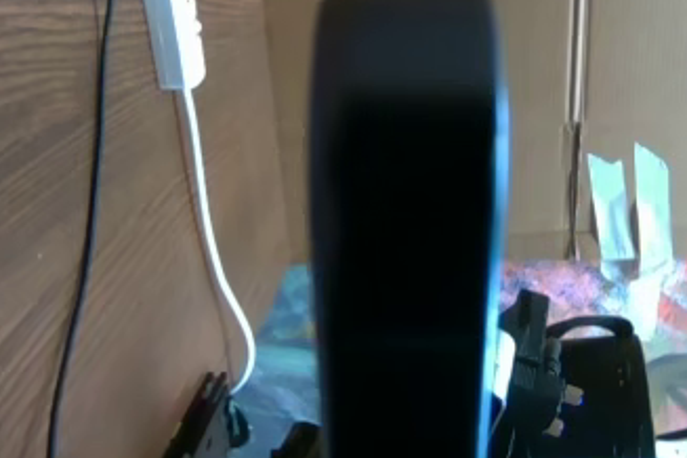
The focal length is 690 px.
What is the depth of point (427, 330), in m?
0.053
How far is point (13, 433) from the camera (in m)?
0.371
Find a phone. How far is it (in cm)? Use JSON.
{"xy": [406, 234], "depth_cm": 5.0}
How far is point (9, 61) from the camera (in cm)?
37.6
